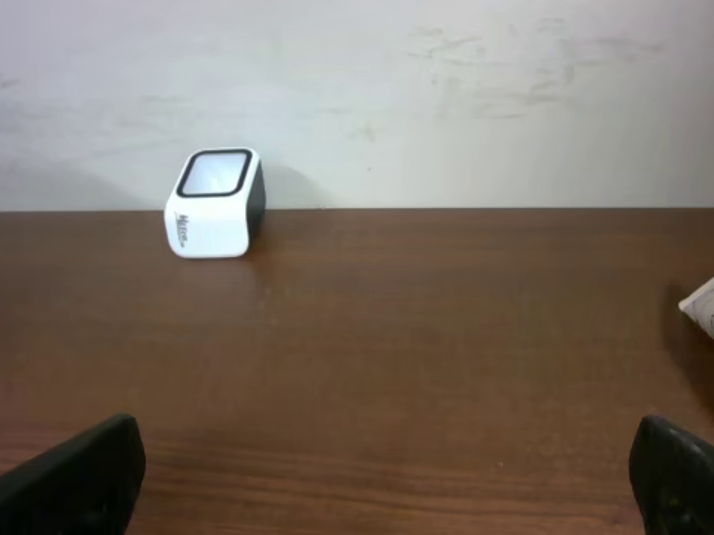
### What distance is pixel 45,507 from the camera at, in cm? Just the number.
7.2

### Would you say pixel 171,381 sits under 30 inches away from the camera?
yes

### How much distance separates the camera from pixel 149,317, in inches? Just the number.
17.6

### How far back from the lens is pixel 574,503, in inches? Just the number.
10.1

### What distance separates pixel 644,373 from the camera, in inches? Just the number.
13.2

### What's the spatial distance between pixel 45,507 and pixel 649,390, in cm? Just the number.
35.3

